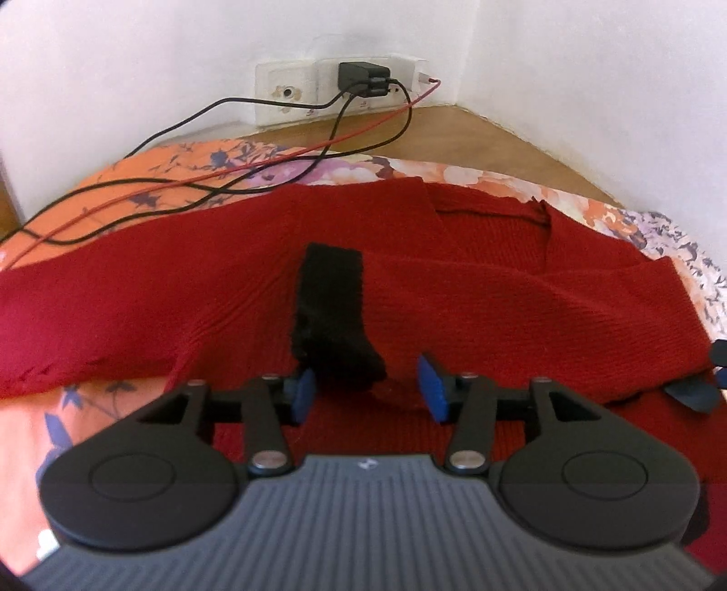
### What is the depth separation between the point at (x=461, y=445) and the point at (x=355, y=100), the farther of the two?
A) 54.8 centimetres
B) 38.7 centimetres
B)

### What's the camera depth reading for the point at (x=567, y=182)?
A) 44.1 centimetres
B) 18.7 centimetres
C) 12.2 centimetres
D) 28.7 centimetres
A)

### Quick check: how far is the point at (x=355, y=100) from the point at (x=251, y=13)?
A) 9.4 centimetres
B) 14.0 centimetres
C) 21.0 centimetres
C)

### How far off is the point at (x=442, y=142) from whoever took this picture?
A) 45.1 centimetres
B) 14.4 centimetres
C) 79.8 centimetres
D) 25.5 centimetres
A)

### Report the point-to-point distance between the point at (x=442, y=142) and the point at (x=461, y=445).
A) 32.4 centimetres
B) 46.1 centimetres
B)

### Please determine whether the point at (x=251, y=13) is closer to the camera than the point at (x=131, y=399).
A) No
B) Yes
A)

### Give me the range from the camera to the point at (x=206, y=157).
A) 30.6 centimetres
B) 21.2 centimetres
A)

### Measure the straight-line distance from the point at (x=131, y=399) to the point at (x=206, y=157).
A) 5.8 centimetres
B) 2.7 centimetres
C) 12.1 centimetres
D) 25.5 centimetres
D)

